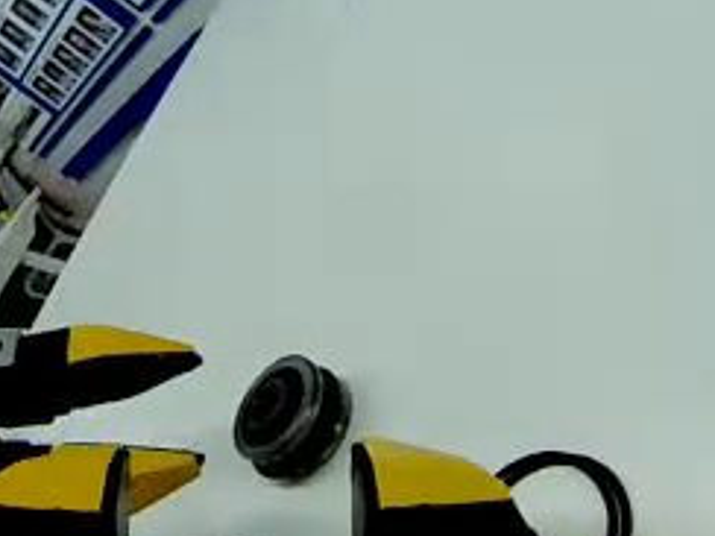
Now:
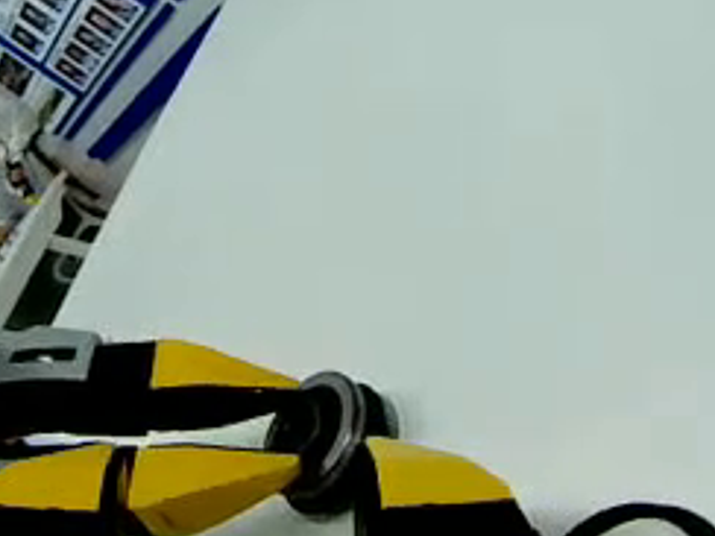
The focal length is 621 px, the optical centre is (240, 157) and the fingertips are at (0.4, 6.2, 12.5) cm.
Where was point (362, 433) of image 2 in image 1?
[322, 410]
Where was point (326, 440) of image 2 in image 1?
[289, 413]
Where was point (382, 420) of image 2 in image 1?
[338, 398]
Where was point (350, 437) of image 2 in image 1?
[309, 411]
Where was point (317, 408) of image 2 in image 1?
[283, 386]
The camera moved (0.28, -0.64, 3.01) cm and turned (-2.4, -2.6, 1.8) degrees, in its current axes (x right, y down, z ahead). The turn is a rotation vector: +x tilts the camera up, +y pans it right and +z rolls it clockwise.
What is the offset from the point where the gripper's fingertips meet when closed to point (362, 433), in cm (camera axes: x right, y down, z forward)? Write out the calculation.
In image 1: (322, 410)
Lens distortion: too large to triangulate
Estimated depth ≈ 15.7 cm
Right of the camera ≈ 3.4 cm
Down from the camera ≈ 7.6 cm
Offset = (right, down, depth) - fingertips = (3.4, 7.6, 15.7) - (0.4, 6.2, 12.5) = (3.0, 1.4, 3.2) cm
If I closed now, would that point be between the fingertips? no
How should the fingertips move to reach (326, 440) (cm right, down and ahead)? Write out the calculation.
In image 1: (289, 413)
Lens distortion: too large to triangulate
Estimated depth ≈ 16.1 cm
Right of the camera ≈ 2.4 cm
Down from the camera ≈ 8.0 cm
Offset = (right, down, depth) - fingertips = (2.4, 8.0, 16.1) - (0.4, 6.2, 12.5) = (2.0, 1.8, 3.6) cm
If I closed now, would that point be between the fingertips? no
